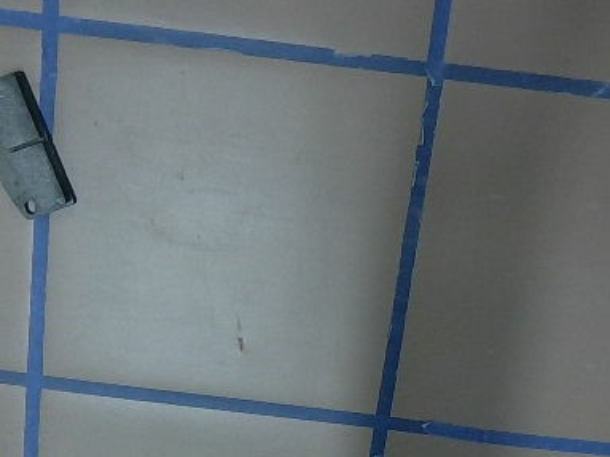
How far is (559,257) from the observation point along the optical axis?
1.575 ft

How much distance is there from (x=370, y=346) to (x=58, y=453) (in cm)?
23.2

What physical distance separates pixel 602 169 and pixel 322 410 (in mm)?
243

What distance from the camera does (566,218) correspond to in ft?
1.559

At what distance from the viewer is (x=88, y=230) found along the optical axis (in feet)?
1.589

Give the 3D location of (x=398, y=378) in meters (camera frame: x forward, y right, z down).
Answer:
(0.499, 0.064, 0.102)

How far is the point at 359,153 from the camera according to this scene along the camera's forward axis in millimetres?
470

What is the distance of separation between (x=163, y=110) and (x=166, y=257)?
9.5 centimetres

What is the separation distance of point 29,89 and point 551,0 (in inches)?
12.84

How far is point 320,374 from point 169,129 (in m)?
0.191

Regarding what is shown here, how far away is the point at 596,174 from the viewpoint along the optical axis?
0.469 m

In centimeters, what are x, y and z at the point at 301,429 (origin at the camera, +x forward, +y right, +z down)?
(50.8, -0.2, 13.9)

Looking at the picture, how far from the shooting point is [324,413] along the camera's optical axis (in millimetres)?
505

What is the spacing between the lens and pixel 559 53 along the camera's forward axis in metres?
0.455

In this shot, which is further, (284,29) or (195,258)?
(195,258)

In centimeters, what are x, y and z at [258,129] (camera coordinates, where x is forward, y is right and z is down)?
(46.9, -2.9, -6.2)

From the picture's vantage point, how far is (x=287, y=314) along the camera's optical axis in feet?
1.615

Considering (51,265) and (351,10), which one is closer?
(351,10)

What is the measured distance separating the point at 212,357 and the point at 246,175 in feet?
0.414

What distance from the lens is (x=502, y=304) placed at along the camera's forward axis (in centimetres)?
48.7
